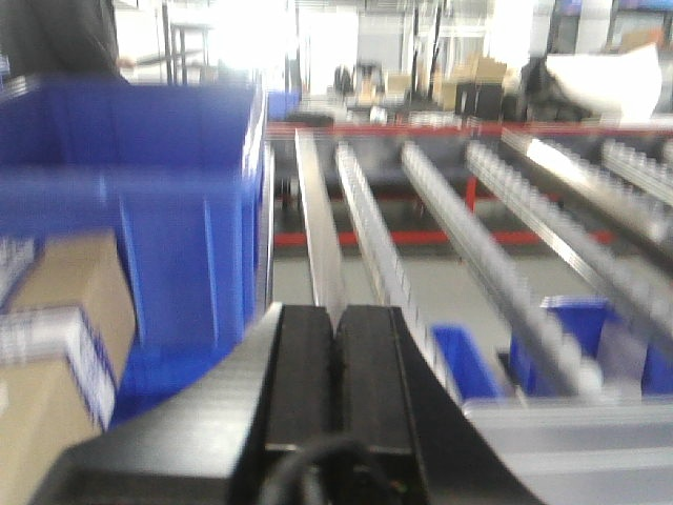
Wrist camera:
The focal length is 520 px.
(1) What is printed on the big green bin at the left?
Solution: The big bin at the left is blue, not green, and no printing can be made out on it.
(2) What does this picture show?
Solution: A gripper's view of metal shelving with long rails, with bins, cardboard boxes and a cluttered, bright room beyond.
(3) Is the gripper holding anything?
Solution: No, the gripper doesn't appear to be holding anything.
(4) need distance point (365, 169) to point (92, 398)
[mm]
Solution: About 879 mm, straight-line.
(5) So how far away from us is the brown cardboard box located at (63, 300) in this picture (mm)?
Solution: It's about 349 mm away.
